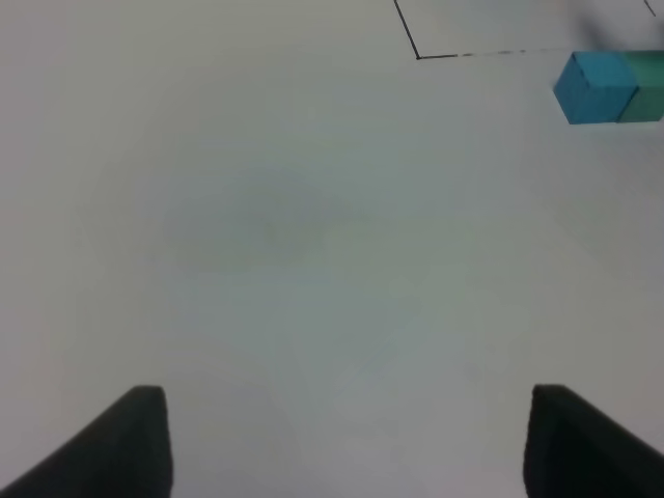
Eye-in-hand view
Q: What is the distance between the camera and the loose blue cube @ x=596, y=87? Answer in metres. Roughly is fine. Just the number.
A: 0.44
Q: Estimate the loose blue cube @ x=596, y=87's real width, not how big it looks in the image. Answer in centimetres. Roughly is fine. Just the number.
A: 6
